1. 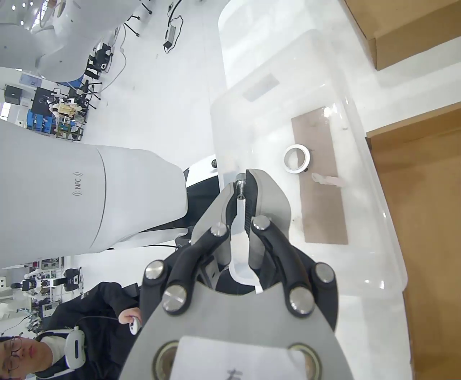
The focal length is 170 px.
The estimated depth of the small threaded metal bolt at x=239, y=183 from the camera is 126 mm.
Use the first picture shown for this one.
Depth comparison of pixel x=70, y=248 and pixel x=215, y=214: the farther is pixel x=70, y=248.
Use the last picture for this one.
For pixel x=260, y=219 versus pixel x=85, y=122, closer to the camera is pixel x=260, y=219.
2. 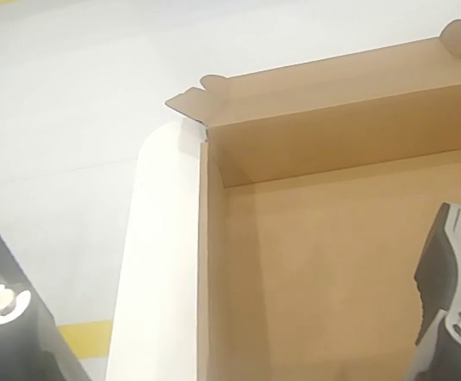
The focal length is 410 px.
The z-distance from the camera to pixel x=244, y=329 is 325 mm.
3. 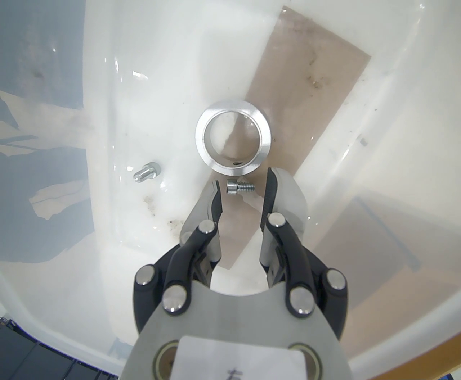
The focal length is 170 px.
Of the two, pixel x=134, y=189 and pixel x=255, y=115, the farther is pixel x=134, y=189.
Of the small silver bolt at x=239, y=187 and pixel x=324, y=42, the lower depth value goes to pixel x=324, y=42.
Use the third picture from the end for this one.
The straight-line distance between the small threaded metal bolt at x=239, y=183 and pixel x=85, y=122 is 5155 mm.
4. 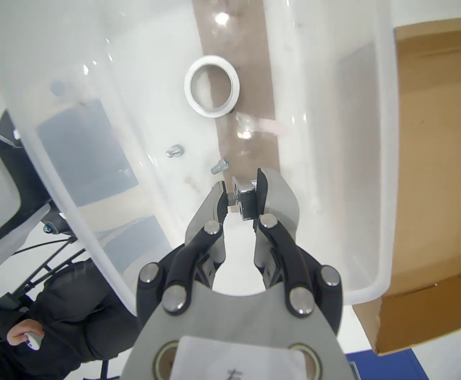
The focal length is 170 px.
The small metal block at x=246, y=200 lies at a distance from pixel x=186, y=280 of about 69 mm.
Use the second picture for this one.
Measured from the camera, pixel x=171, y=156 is 468 mm away.
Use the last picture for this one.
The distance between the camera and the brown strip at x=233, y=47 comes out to 152 mm.
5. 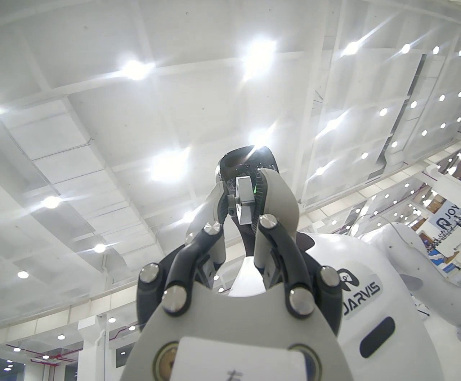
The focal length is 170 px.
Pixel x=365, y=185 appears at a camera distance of 5177 mm.
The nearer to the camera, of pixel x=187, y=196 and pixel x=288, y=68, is pixel x=288, y=68.
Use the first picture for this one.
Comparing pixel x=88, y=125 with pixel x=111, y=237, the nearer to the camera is pixel x=111, y=237.
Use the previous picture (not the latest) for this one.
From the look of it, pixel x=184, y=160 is 189 mm from the camera.
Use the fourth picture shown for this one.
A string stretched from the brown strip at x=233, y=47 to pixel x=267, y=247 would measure 167 mm.
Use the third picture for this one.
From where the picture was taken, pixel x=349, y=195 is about 141 mm away.
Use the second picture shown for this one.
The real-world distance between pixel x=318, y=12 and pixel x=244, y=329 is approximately 1924 mm.
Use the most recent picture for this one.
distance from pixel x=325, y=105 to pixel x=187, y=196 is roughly 3194 mm
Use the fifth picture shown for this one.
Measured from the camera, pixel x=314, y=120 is 3475 mm away.
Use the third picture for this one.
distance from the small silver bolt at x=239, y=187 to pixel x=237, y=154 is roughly 26 mm
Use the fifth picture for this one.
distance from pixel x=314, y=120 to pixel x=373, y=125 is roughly 1708 mm
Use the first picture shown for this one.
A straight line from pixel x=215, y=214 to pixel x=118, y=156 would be 335 mm long.
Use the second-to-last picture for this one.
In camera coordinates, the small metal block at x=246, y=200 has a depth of 122 mm.
